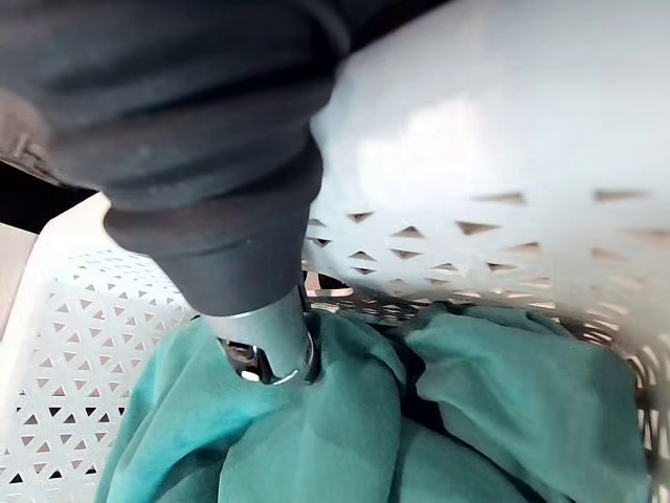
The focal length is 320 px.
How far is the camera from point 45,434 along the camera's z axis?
161mm

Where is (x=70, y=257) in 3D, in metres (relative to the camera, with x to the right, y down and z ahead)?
(-0.130, -0.003, 0.159)

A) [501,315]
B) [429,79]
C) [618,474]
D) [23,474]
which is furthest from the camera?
[23,474]

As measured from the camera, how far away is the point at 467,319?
0.093 meters

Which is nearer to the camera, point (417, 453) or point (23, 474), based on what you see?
point (417, 453)

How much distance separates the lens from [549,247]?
65mm

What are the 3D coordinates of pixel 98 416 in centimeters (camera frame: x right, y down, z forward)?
(-13.3, 8.9, 18.2)

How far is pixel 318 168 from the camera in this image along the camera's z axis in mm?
59

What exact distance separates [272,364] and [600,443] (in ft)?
0.250

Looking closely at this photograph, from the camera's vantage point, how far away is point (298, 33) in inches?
1.76

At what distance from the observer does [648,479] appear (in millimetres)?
66

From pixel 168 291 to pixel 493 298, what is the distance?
18.6 centimetres

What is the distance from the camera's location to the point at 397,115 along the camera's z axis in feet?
0.165

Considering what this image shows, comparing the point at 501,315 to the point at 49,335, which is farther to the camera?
the point at 49,335

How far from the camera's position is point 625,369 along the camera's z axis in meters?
0.080

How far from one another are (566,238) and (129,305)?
21.2cm

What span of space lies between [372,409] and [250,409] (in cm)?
4.1

